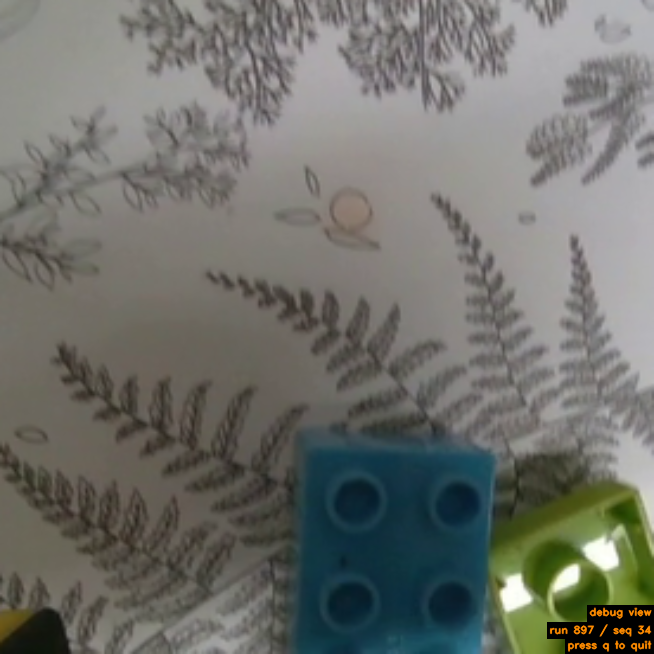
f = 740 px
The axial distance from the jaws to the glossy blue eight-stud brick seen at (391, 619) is 2.2 cm.
